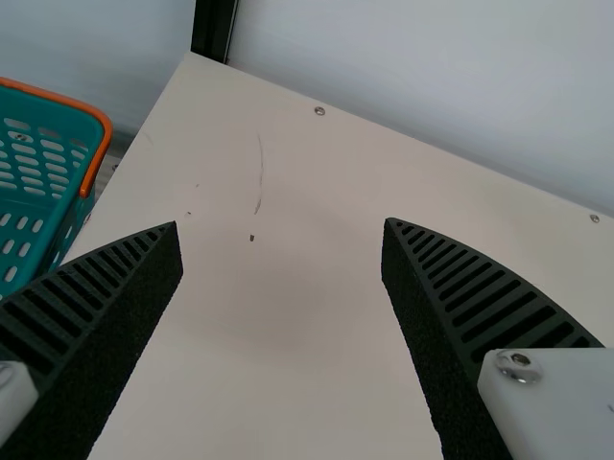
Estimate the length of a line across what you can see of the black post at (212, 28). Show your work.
Actual size ≈ 4.1 cm
Edge pixels: (193, 25), (231, 32)
Size in pixels = √((231 - 193)² + (32 - 25)²) = 39 px
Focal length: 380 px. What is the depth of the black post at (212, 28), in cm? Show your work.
Depth = focal length × actual size / size in pixels = 380 × 4.1 / 39 = 39.9 cm
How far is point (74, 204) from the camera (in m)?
0.327
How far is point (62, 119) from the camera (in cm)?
39.8
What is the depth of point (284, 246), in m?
0.341
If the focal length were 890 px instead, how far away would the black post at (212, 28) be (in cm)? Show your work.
Depth = focal length × actual size / size in pixels = 890 × 4.1 / 39 = 93.6 cm
